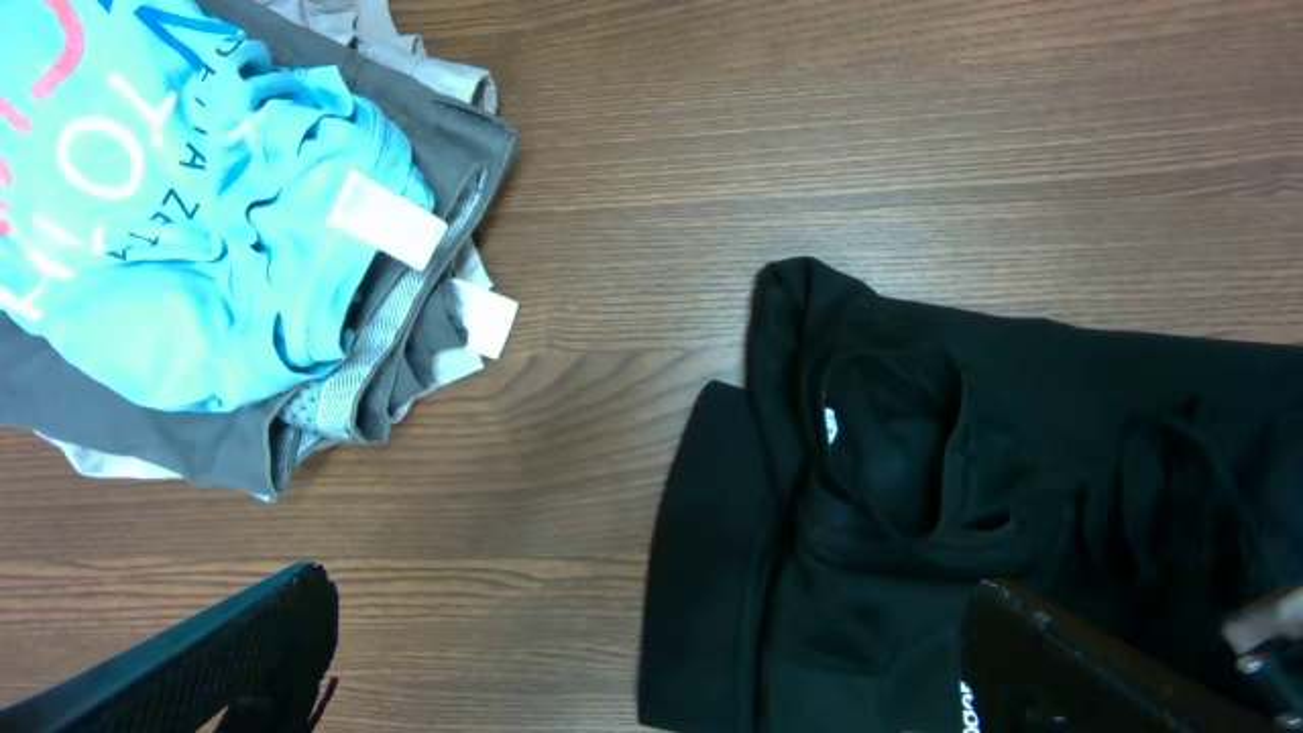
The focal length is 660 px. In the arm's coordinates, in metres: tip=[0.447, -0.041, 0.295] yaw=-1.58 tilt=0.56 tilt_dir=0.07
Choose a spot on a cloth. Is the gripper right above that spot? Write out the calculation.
Cloth: pixel (947, 448)
Going straight down, the gripper lands at: (675, 475)
Gap right in the image ≈ 0.146 m
Gap up in the image ≈ 0.016 m
Image right, in the arm's axes = (cos(yaw), sin(yaw)) = (cos(-1.58), sin(-1.58)) = (-0.009, -1.000)
Image up, in the arm's axes = (-sin(yaw), cos(yaw)) = (1.000, -0.009)
Move = gap right · image right + gap up · image up = 0.146 · (-0.009, -1.000) + 0.016 · (1.000, -0.009) = (0.015, -0.146) m
Target = tip + move = (0.447, -0.041) + (0.015, -0.146) = (0.462, -0.187) m
Length of the move = √(0.015² + (-0.146)²) = 0.147 m
Lined up (within 0.02 m)? 0.147 ≥ 0.02, so no
